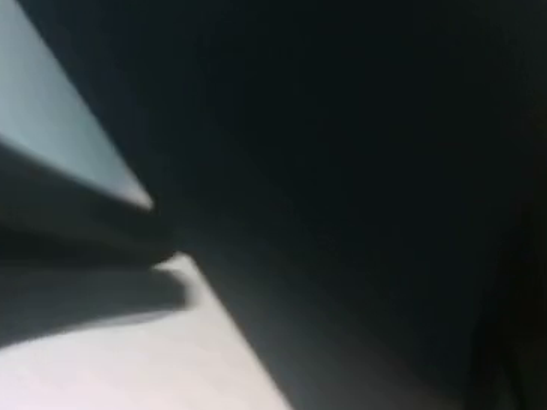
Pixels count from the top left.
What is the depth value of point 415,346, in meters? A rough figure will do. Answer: 0.18 m
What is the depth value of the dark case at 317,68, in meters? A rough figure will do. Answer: 0.17 m
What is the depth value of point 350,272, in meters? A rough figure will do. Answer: 0.18 m
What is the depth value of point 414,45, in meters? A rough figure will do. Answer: 0.16 m
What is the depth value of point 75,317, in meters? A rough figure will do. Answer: 0.15 m
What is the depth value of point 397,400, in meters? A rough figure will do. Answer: 0.18 m
